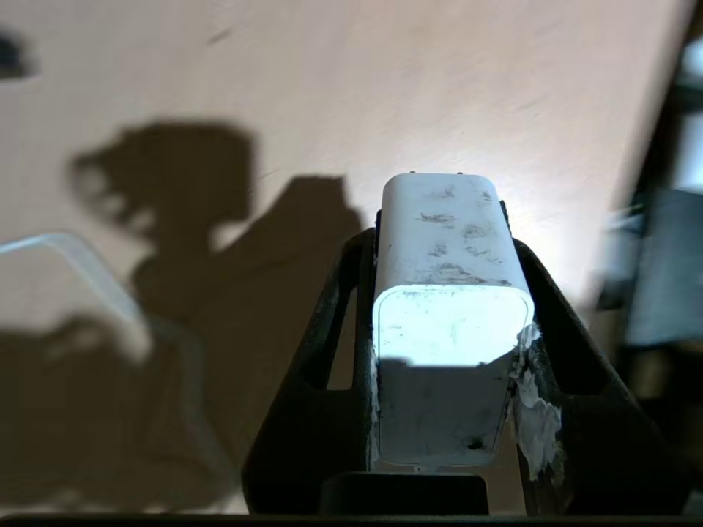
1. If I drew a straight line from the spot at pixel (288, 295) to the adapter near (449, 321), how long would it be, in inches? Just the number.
7
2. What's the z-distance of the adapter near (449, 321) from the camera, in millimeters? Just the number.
87
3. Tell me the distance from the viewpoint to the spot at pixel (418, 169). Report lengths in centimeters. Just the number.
25
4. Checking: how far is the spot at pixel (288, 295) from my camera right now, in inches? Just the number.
10
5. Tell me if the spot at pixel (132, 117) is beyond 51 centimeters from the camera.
No.
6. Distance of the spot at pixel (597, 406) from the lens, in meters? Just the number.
0.07
